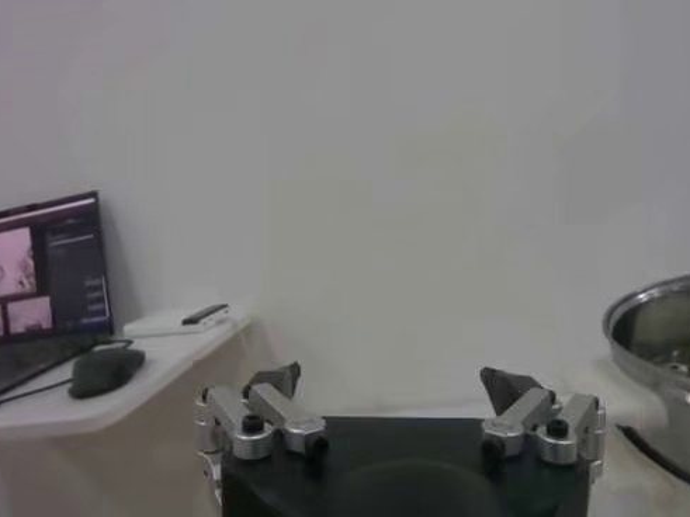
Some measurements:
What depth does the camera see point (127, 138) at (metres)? 0.822 metres
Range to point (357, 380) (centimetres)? 77.1 centimetres
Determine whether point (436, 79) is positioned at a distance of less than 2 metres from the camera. Yes
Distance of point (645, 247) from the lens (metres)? 0.627 metres
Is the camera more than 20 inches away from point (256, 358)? Yes
